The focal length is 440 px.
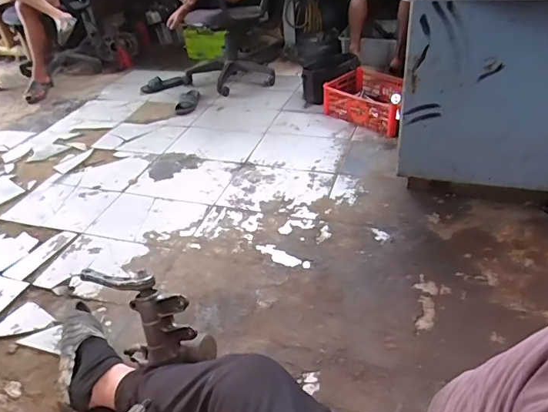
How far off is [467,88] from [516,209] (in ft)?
1.436

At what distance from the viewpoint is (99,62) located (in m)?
2.591

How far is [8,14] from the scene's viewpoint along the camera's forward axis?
2.392m

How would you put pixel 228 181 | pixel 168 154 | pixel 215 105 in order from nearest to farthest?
pixel 228 181 → pixel 168 154 → pixel 215 105

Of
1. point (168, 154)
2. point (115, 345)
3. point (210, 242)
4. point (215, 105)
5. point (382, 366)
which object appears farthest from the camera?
point (215, 105)

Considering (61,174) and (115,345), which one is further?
(61,174)

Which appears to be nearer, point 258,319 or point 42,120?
point 258,319

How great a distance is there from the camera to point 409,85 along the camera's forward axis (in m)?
1.124

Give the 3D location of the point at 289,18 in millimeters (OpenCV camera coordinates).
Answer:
(84, -995, 2360)

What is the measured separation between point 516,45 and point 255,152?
1.087 meters

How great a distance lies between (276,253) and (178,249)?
32.6cm

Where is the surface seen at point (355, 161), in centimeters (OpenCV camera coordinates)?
(30.9, -16.8, 167.2)

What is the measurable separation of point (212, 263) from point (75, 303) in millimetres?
398

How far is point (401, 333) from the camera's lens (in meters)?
1.076

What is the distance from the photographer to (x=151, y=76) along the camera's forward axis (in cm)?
238.8

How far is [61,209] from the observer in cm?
163.7

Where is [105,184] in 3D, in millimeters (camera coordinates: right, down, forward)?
(-654, -84, 1728)

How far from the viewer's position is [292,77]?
2.328 metres

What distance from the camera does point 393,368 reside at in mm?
1009

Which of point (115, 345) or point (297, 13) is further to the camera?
point (297, 13)

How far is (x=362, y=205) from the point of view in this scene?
1469 mm

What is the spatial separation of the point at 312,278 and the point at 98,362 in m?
0.590

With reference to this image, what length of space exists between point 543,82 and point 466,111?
0.601ft
